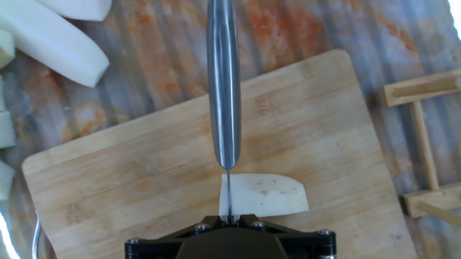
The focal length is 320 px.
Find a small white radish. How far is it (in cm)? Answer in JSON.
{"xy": [50, 39], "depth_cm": 30.9}
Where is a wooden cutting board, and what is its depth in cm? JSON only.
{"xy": [124, 184], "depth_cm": 32.2}
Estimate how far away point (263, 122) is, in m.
0.320
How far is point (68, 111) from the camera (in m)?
0.339
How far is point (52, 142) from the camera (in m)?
0.340
